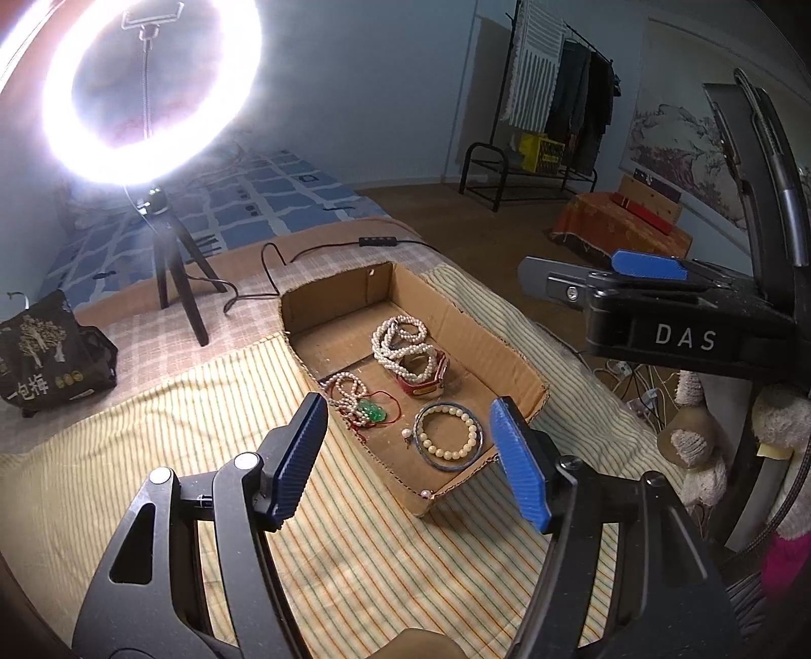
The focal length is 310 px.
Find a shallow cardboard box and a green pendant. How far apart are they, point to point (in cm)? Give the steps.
Shallow cardboard box: at (330, 317), depth ≈ 38.5 cm
Green pendant: at (375, 412), depth ≈ 29.5 cm
Difference across the image ≈ 11.4 cm
Depth difference = 38.5 - 29.5 = 9.0 cm
Straight-line distance = √(difference across the image² + depth difference²) = √(11.4² + 9.0²) = 14.5 cm
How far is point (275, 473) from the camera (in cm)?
7.2
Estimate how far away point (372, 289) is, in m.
0.407
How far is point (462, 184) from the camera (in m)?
1.904
